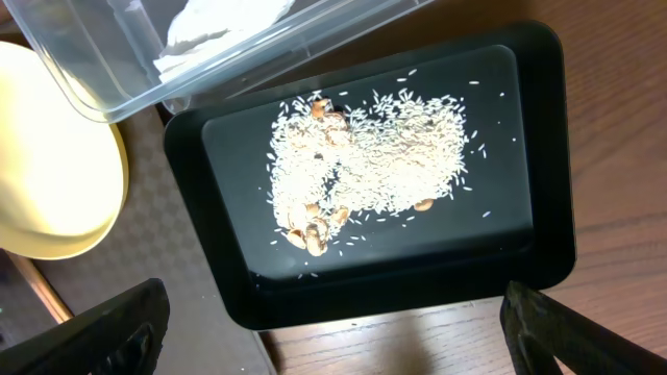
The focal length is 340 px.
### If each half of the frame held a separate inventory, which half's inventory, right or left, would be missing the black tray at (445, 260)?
Left

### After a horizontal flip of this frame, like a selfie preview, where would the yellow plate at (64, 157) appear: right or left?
Right

